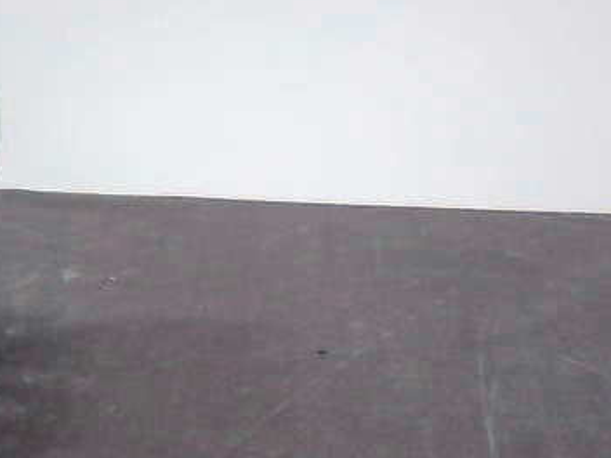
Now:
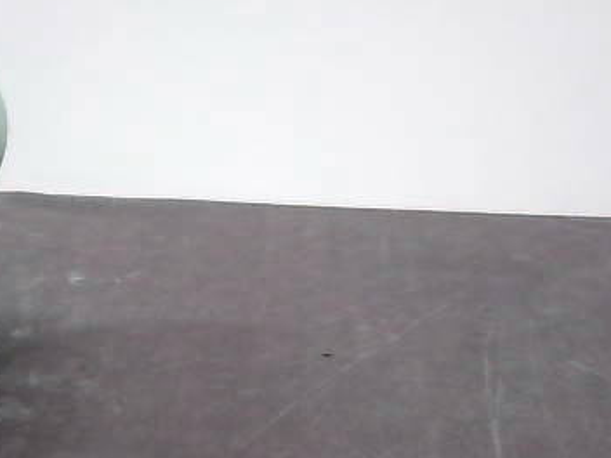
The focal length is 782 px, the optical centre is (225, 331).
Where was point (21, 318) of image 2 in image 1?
[16, 316]
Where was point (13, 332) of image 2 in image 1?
[7, 330]
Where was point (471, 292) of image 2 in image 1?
[466, 288]
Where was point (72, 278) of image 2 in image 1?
[66, 275]
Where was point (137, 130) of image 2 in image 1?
[132, 127]
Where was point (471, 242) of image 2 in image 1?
[466, 238]
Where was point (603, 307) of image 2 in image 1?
[597, 303]
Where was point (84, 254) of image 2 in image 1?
[78, 251]
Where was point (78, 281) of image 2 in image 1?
[73, 279]
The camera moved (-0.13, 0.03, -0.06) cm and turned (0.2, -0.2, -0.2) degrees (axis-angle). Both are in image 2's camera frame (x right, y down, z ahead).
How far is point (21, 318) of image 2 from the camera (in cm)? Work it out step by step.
In image 1: (16, 316)
Lens distortion: small
Corrected for the turn = (16, 316) rotated by (-0.2, 0.2, 0.2) degrees = (19, 318)
Disparity in x = 19 - 21 = -2 px, too small to triangulate
Depth by eye ≈ 49.6 cm
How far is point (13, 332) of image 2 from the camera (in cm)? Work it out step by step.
In image 1: (7, 330)
Lens distortion: small
Corrected for the turn = (7, 330) rotated by (-0.2, 0.2, 0.2) degrees = (10, 332)
Disparity in x = 10 - 13 = -3 px, too small to triangulate
Depth by eye ≈ 47.8 cm
